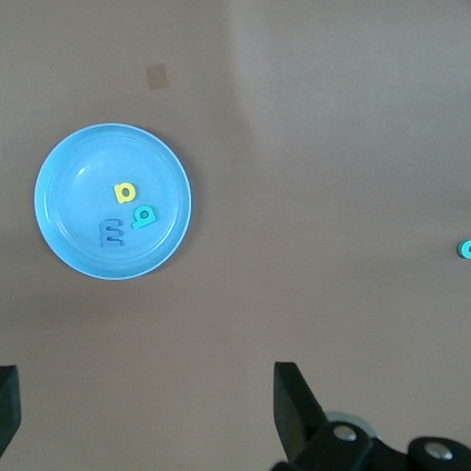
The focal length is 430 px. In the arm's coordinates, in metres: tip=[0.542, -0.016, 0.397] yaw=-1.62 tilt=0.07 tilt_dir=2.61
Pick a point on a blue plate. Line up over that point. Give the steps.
Blue plate: pixel (67, 192)
Where the gripper would land: (177, 212)
Offset right in the image ≈ -0.143 m
Offset up in the image ≈ 0.028 m
Image right, in the arm's axes = (cos(yaw), sin(yaw)) = (cos(-1.62), sin(-1.62)) = (-0.049, -0.999)
Image up, in the arm's axes = (-sin(yaw), cos(yaw)) = (0.999, -0.049)
Move = offset right * image right + offset up * image up = -0.143 * (-0.049, -0.999) + 0.028 * (0.999, -0.049) = (0.035, 0.141) m
New position = tip + move = (0.542, -0.016) + (0.035, 0.141) = (0.577, 0.125) m
Length of the move = sqrt(0.035^2 + 0.141^2) = 0.145 m
Lined up before moving (within 0.02 m)? 0.145 >= 0.02, so no
